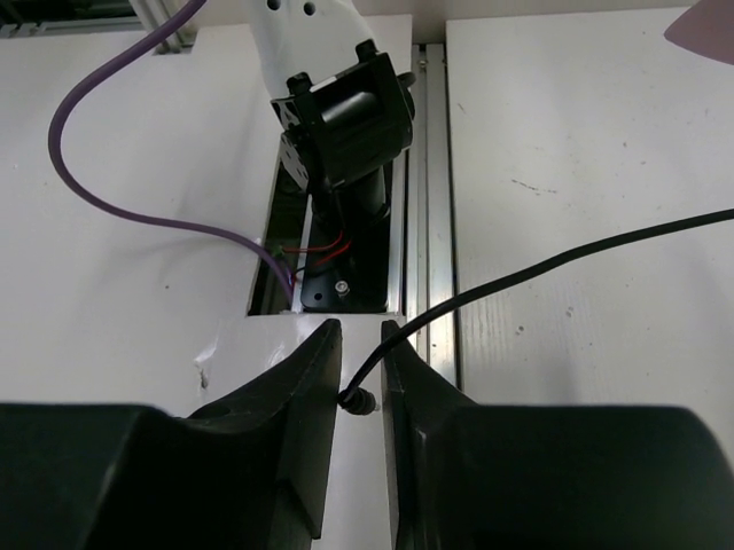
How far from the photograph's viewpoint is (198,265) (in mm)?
394

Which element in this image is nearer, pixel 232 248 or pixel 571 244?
pixel 571 244

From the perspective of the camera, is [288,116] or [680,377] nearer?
[288,116]

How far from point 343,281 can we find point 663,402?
9.66 inches

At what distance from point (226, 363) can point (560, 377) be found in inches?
9.68

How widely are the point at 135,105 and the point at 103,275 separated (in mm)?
224

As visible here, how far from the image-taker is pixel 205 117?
48.6 cm

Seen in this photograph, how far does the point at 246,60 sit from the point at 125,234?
0.25m

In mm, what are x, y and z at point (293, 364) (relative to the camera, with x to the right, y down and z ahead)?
(-19, 21, 101)

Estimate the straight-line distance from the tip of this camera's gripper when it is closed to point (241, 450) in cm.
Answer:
10.4

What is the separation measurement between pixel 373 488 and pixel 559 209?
271 mm

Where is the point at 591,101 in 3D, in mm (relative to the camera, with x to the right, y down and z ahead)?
(216, -172, 450)

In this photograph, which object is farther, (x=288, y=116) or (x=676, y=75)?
(x=676, y=75)

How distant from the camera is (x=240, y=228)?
16.08 inches

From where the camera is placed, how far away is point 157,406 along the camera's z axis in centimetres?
33.2

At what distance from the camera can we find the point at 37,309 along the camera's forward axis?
387 millimetres

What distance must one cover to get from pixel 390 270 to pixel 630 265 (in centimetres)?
19.1

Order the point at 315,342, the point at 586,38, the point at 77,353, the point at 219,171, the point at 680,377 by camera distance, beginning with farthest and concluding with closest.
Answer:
the point at 586,38 > the point at 219,171 > the point at 77,353 > the point at 680,377 > the point at 315,342

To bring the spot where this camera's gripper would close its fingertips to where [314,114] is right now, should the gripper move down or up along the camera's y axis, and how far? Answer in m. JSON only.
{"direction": "up", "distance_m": 0.112}

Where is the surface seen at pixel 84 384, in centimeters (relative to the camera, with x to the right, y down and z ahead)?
(-22.9, 8.8, 34.7)

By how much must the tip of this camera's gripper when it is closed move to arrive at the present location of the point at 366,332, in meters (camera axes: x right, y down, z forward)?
(-0.002, 0.027, 0.191)

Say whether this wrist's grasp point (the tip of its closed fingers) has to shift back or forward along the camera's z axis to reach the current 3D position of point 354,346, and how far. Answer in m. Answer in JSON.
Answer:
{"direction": "forward", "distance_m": 0.187}

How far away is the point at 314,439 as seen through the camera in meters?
0.09

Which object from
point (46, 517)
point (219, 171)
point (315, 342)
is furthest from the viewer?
point (219, 171)

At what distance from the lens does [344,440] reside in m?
0.30

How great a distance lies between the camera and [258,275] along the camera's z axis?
1.261ft

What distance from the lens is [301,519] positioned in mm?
75
